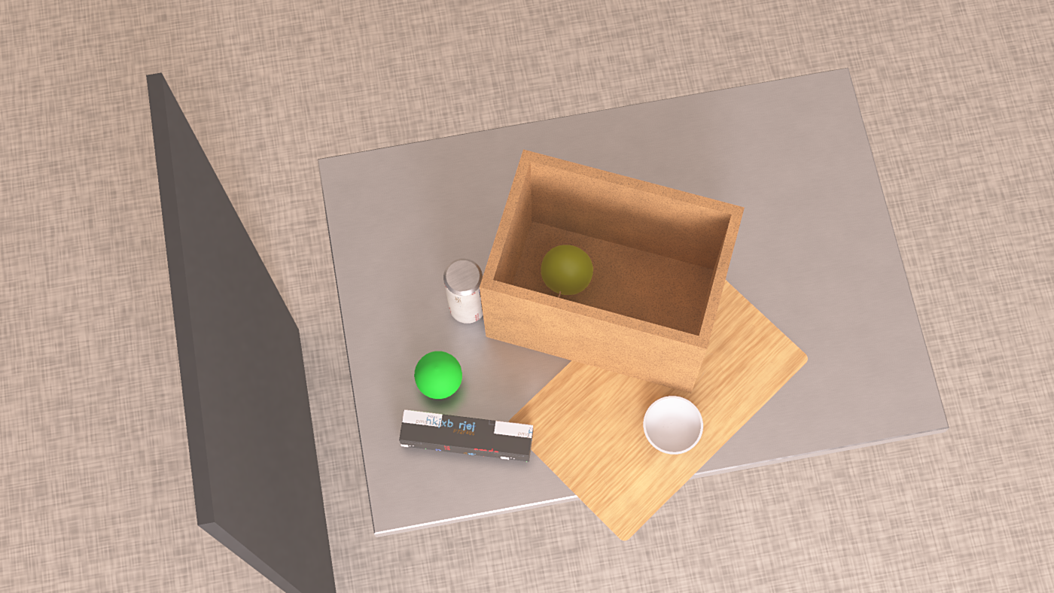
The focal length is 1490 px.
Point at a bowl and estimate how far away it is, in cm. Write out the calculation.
Location: (673, 425)
Edges: (652, 404), (693, 445)
Span in the image = √((693 - 652)² + (445 - 404)²) = 58 px
True span ≈ 8.1 cm
Distance from the camera = focal length × true span / span in the image = 1490 × 8.1 / 58 = 208.1 cm
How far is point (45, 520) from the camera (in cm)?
285.3
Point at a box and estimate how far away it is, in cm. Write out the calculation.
Location: (466, 435)
Edges: (401, 427), (531, 443)
Span in the image = √((531 - 401)² + (443 - 427)²) = 131 px
True span ≈ 17.9 cm
Distance from the camera = focal length × true span / span in the image = 1490 × 17.9 / 131 = 203.6 cm
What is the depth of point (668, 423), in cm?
207.2
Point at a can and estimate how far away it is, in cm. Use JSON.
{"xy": [464, 290], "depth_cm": 200.1}
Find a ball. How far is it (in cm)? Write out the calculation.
Location: (438, 375)
Edges: (414, 374), (461, 374)
Span in the image = 461 - 414 = 47 px
True span ≈ 6.5 cm
Distance from the camera = focal length × true span / span in the image = 1490 × 6.5 / 47 = 206.1 cm
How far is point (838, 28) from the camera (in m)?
3.164
